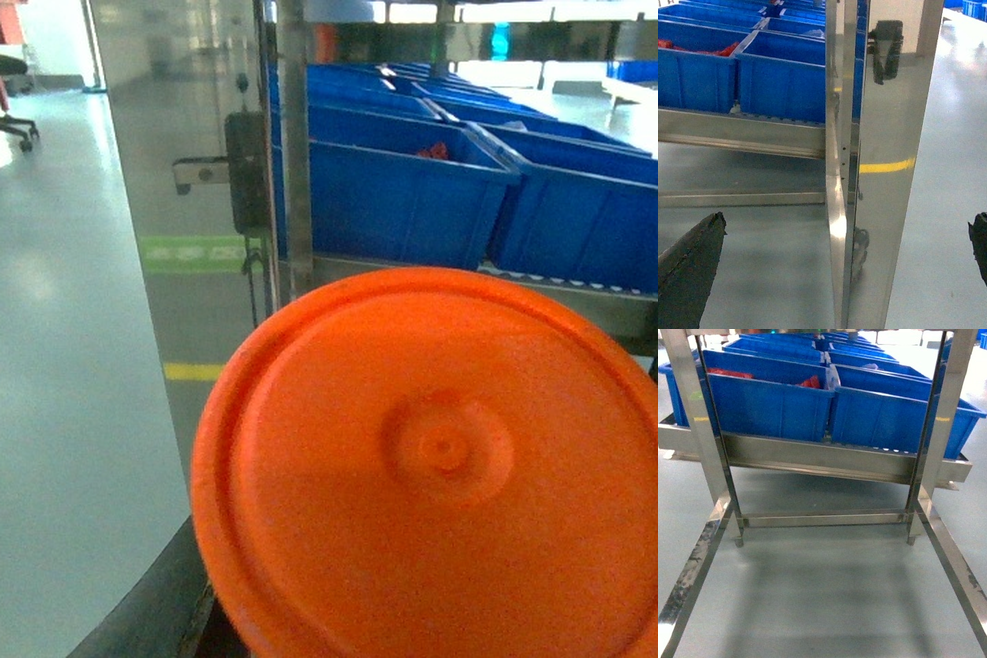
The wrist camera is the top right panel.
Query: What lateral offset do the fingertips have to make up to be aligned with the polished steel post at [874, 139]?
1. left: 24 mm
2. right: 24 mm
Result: 2.
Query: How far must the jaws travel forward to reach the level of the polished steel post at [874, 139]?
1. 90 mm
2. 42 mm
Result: 1.
